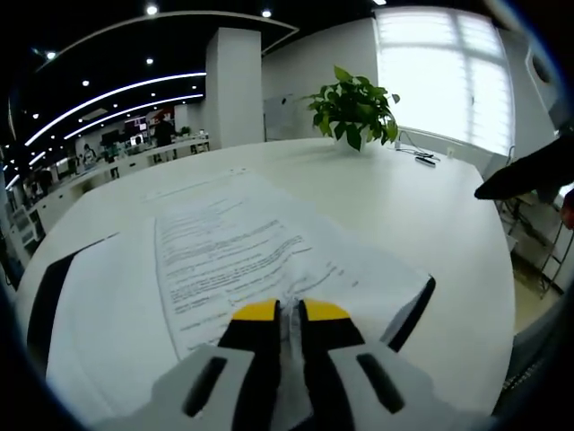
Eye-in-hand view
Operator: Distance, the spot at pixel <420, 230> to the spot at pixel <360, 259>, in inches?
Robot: 4.8 inches
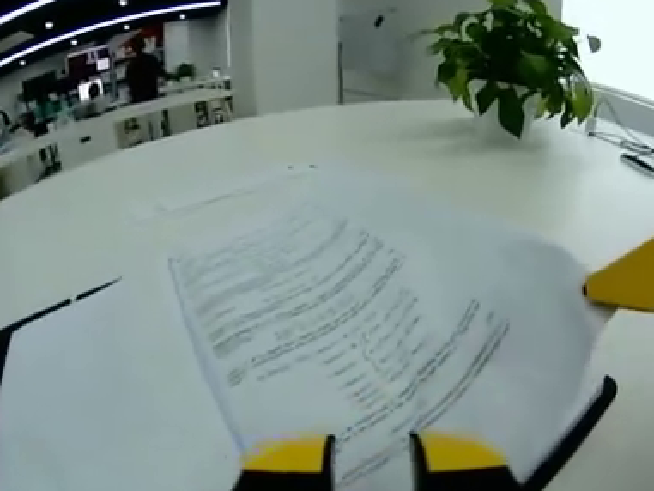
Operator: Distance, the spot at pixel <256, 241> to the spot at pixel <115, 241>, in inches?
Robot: 7.6 inches
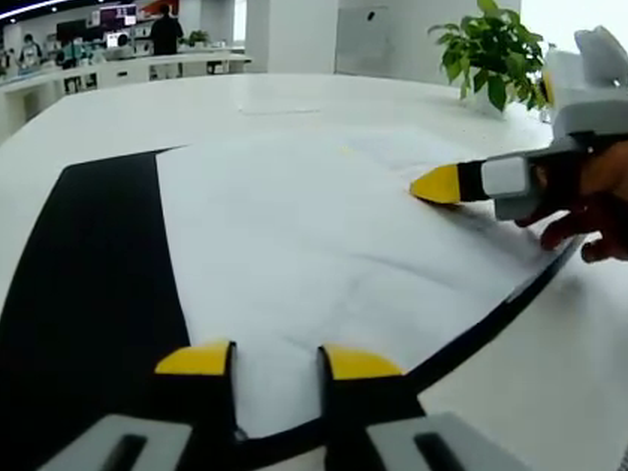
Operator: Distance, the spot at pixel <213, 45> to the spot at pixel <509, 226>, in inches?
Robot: 220.5 inches
